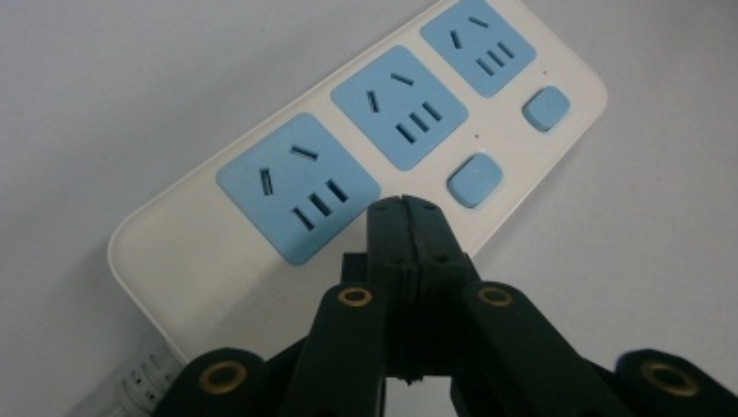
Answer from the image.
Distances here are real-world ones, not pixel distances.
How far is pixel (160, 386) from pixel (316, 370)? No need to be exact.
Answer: ~7 centimetres
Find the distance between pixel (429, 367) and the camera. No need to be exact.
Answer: ~8 centimetres
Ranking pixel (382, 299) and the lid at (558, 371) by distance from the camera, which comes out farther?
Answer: not found
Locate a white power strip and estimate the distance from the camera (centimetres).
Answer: (359, 149), 12 centimetres
